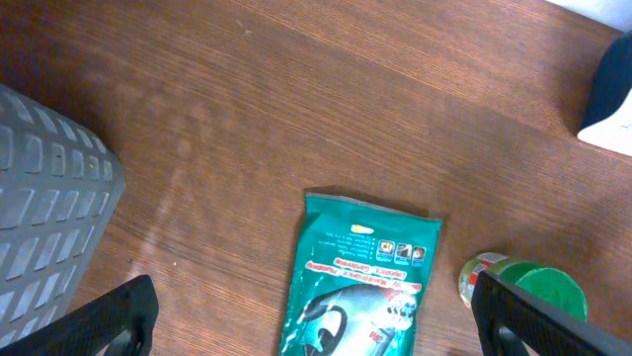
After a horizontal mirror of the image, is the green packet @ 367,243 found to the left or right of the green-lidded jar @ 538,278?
right
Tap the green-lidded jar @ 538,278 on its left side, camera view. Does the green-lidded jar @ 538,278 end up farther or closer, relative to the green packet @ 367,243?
farther
